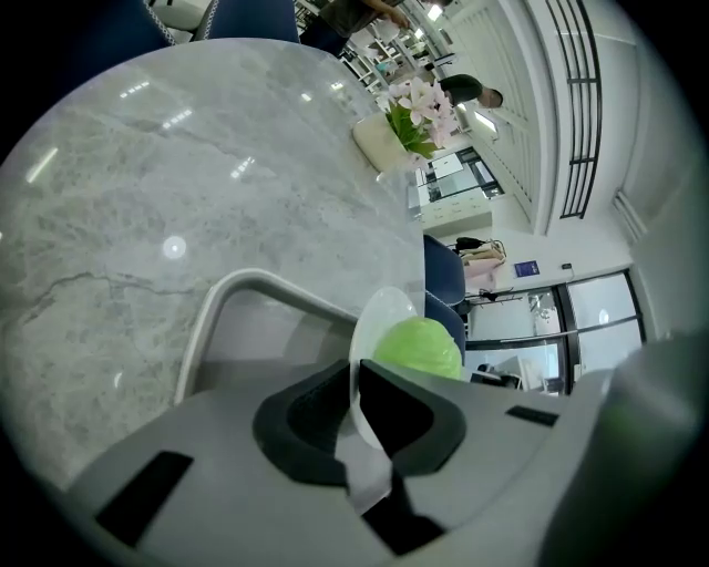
In this picture, how far from the camera is the spot at pixel (x=394, y=175)? Answer: about 43.2 cm
Which one is closer up, the spot at pixel (x=338, y=295) or the spot at pixel (x=247, y=174)? Answer: the spot at pixel (x=247, y=174)
The spot at pixel (x=247, y=174) from the spot at pixel (x=394, y=175), distance? Answer: about 43.4 cm
Q: distance between the spot at pixel (x=218, y=347) and the spot at pixel (x=338, y=295)? Answer: about 12.7 cm
Which is at less depth: the spot at pixel (x=306, y=132) or the spot at pixel (x=415, y=223)? Answer: the spot at pixel (x=306, y=132)
Estimate depth: the spot at pixel (x=463, y=257). Answer: about 271.1 cm
